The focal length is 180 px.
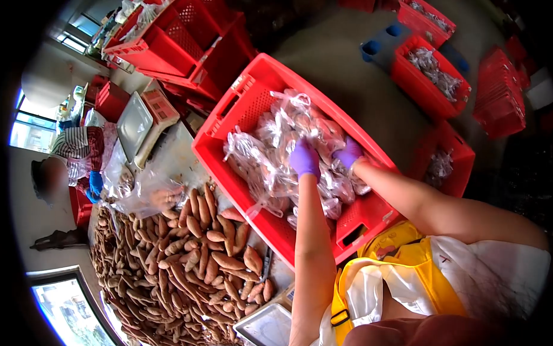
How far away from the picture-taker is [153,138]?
669 mm

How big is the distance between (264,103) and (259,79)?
13.5 cm

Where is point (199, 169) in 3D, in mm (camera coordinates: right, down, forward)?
(-306, -13, 684)

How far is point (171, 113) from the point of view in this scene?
710 mm

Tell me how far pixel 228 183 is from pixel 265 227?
19.3cm

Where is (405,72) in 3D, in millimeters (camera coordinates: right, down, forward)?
(949, -764, 968)

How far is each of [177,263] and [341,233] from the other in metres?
0.602

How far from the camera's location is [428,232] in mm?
214

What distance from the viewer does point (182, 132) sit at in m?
0.729

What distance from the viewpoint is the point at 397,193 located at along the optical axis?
0.345 metres

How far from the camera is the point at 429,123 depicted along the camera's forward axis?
1.091m

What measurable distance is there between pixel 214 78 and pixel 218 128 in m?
0.639

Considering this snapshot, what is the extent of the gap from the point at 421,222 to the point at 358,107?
58.34 inches

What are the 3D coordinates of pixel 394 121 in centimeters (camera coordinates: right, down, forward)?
(96.3, -43.0, 124.7)

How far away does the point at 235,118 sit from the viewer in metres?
0.644

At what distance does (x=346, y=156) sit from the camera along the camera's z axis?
506 millimetres

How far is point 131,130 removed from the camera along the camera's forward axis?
2.308 ft
